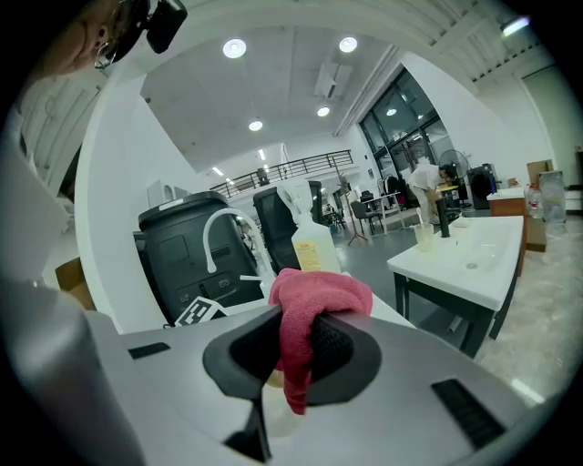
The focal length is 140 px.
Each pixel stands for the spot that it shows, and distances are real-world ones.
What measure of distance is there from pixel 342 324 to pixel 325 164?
266.53 inches

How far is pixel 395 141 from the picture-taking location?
3.807m

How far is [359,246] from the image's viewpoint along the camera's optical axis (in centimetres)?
251.2

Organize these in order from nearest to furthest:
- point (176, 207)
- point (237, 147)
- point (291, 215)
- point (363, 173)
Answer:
point (176, 207) → point (291, 215) → point (237, 147) → point (363, 173)

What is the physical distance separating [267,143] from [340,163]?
11.225 feet

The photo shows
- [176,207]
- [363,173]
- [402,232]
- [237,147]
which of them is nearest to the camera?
[176,207]

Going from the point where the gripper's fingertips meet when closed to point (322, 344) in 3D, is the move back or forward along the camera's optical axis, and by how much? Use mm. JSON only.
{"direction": "back", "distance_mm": 33}

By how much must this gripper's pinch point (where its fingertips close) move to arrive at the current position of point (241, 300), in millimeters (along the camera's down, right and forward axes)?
(299, -277, 572)

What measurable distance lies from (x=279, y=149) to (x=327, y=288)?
670.3 cm

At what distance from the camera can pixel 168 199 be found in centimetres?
151.4

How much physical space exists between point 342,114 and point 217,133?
537.0cm

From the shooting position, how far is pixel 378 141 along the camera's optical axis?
461.2 centimetres

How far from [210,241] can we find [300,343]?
0.710m

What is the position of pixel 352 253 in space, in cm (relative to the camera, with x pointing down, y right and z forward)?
(30.8, 101.4, 230.1)

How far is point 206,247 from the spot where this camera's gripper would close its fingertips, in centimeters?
41.1

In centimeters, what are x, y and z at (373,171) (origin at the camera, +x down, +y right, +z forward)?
(-281.8, 343.1, 520.2)

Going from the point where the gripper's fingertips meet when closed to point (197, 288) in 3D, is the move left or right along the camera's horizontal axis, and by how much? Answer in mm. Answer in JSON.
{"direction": "left", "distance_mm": 486}

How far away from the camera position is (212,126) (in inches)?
141.75

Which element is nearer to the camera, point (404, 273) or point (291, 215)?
point (404, 273)

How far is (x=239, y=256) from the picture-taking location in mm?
721

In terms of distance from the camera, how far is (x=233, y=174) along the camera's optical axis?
5.474 m

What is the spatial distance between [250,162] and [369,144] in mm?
5407

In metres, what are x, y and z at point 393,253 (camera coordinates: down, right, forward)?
(0.256, 1.457, 1.749)

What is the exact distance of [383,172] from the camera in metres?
5.088

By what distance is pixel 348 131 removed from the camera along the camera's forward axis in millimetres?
5474

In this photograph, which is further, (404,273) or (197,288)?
(197,288)
